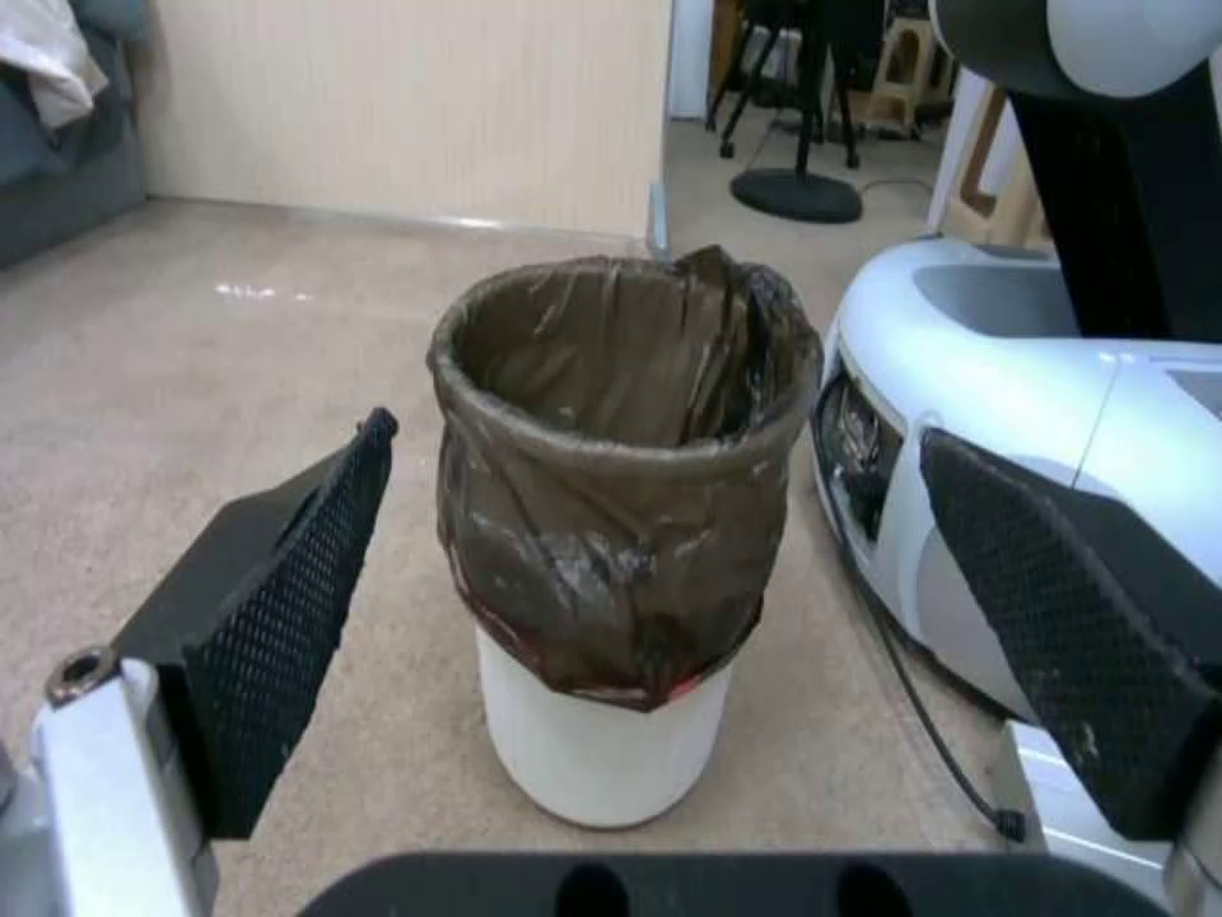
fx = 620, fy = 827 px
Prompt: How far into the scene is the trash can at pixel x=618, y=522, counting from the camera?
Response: about 13.0 inches

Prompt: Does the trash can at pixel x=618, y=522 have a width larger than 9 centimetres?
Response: yep

